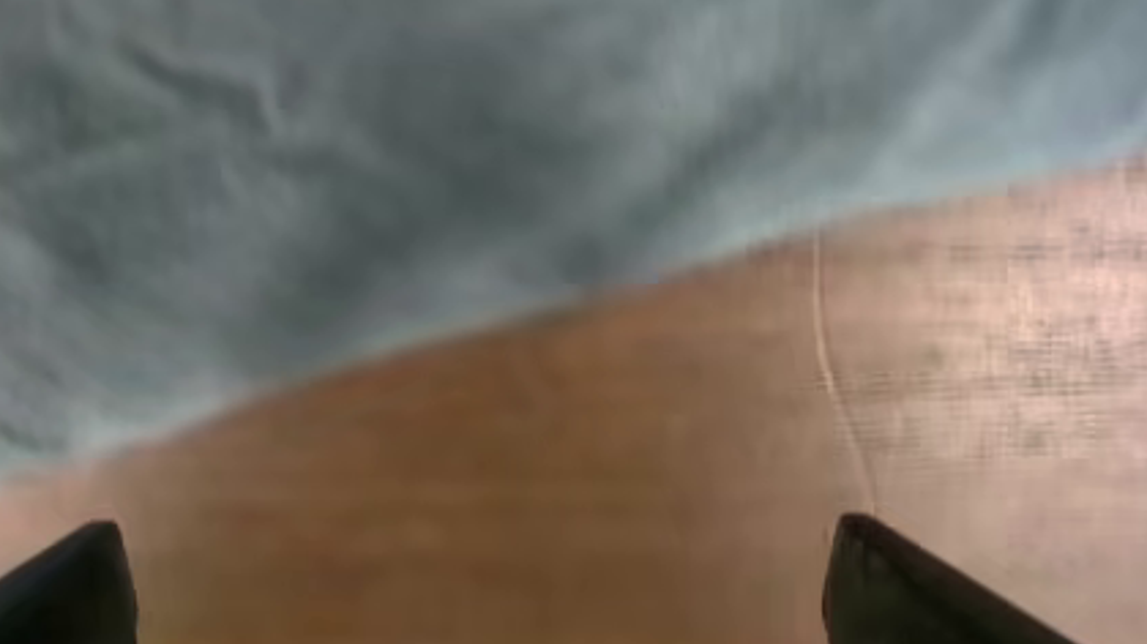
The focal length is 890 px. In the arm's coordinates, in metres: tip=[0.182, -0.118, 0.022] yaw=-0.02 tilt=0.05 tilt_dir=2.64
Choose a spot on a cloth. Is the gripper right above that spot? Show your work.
Cloth: pixel (176, 77)
Spot straight below the gripper: (491, 390)
Offset right in the picture ≈ -0.039 m
Offset up in the picture ≈ 0.045 m
Picture right, in the arm's axes = (cos(yaw), sin(yaw)) = (cos(-0.02), sin(-0.02)) = (1.000, -0.020)
Picture up, in the arm's axes = (-sin(yaw), cos(yaw)) = (0.020, 1.000)
Move = offset right × picture right + offset up × picture up = -0.039 × (1.000, -0.020) + 0.045 × (0.020, 1.000) = (-0.038, 0.046) m
Goal = tip + move = (0.182, -0.118) + (-0.038, 0.046) = (0.144, -0.072) m
Length of the move = √((-0.038)² + 0.046²) = 0.060 m
Lined up (within 0.02 m)? 0.060 ≥ 0.02, so no
